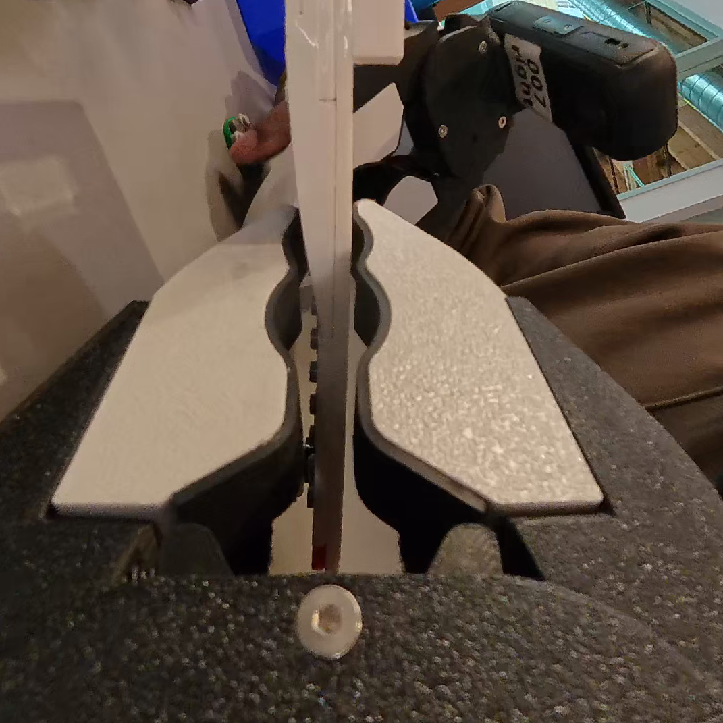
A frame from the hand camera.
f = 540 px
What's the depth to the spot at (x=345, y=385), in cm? About 11.8cm.
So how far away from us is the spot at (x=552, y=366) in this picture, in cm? It's about 8.5cm away.
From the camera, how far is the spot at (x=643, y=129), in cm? Approximately 19.2cm.
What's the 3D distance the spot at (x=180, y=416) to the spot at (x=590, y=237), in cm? I get 39.9cm.
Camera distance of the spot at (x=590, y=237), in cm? Maybe 40.7cm.
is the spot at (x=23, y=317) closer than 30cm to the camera yes
